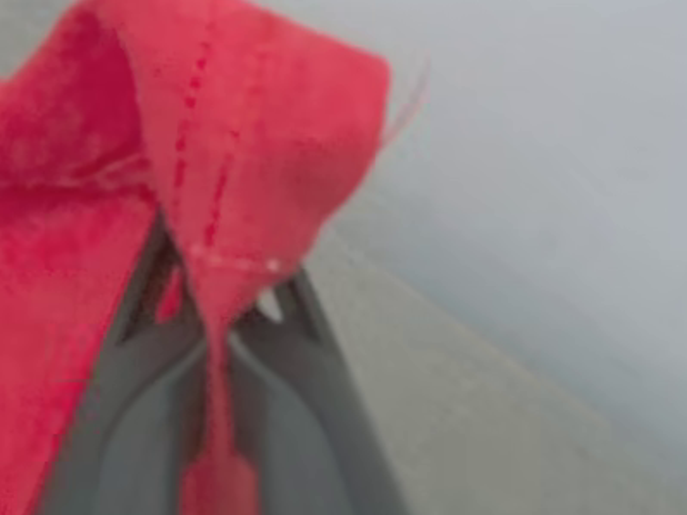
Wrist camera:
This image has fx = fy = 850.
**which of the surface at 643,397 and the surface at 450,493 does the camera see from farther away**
The surface at 643,397

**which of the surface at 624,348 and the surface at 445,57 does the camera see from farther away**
The surface at 624,348

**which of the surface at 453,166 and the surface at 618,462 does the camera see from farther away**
The surface at 453,166

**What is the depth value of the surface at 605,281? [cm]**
Around 53.8 centimeters

